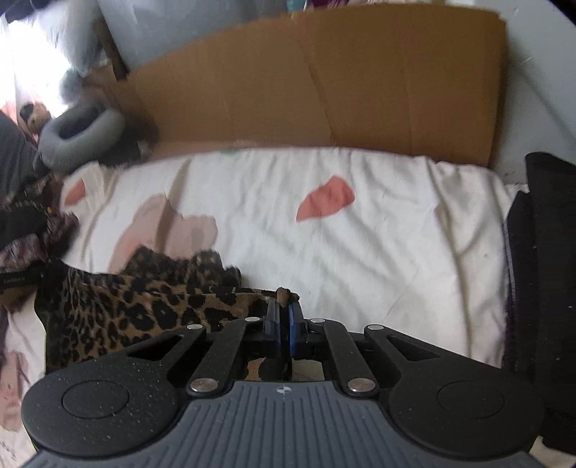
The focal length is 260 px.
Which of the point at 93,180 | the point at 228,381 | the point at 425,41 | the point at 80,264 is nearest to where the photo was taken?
the point at 228,381

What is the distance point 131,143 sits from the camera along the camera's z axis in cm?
59.5

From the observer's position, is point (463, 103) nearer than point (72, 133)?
Yes

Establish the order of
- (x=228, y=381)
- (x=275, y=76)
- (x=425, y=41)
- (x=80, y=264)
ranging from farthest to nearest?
1. (x=80, y=264)
2. (x=275, y=76)
3. (x=425, y=41)
4. (x=228, y=381)

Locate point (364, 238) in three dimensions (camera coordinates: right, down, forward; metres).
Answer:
(0.077, -0.007, 0.251)

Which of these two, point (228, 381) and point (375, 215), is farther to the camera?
point (375, 215)

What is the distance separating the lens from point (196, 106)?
18.79 inches

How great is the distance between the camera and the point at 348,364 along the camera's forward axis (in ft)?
0.212

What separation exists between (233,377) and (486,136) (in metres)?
0.334

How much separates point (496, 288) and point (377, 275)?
110mm

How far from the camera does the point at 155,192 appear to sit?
16.56 inches

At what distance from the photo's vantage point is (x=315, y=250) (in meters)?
0.259

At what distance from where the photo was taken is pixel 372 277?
0.223m

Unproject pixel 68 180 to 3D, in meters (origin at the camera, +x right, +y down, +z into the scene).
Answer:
(-0.537, -0.161, 0.493)

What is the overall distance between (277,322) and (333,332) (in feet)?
0.083

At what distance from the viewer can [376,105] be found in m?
0.281

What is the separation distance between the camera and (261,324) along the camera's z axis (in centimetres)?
9.8

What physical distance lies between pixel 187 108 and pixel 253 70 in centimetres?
22.7

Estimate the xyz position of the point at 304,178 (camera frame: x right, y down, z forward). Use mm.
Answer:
(25, -83, 331)

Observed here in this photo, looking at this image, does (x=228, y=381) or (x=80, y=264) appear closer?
(x=228, y=381)

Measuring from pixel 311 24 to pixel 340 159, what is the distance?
0.177 m

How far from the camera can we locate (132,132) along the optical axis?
610 mm

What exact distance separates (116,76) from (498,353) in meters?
0.865
